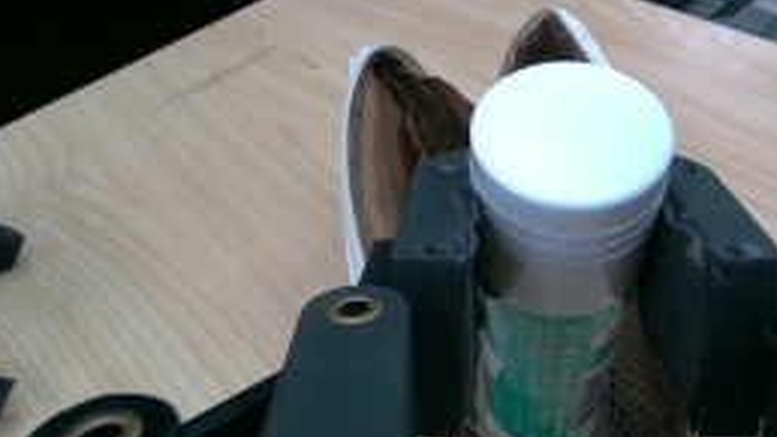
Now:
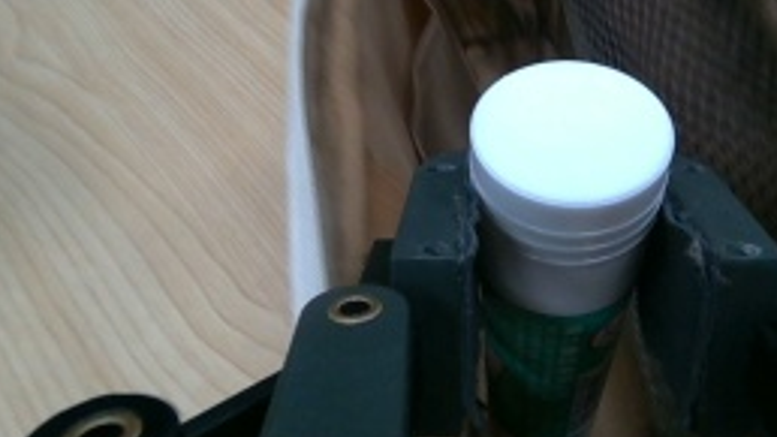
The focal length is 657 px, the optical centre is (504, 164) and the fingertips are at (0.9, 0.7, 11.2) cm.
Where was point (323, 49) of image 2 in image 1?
[359, 182]
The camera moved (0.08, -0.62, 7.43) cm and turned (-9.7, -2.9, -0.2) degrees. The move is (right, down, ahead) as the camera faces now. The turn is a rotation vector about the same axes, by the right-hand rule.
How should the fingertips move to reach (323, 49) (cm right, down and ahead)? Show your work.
Same point in image 1: (359, 182)
Lens distortion: small
Corrected for the turn = (359, 182) rotated by (9.7, 2.9, 0.2) degrees = (392, 70)
Shift in x = 392 - 323 = 69 px
Pixels from centre = 392 - 504 = -112 px
Depth = (focal length × move right - pixels from centre × move ahead) / shift = (657 × 0.08 - (-112) × 7.43) / 69 = (52.56 - (-832.16)) / 69 = 884.72 / 69 = 12.8 cm
Right of the camera = (x - centre x) × depth / focal length = (323 - 504) × 12.8 / 657 = -3.5 cm
Down from the camera = (y - centre y) × depth / focal length = (49 - 164) × 12.8 / 657 = -2.2 cm
From the fingertips = (right, down, depth) - fingertips = (-3.5, -2.2, 12.8) - (0.9, 0.7, 11.2) = (-4.4, -2.9, 1.6) cm
If I closed now, would that point be between the fingertips? no
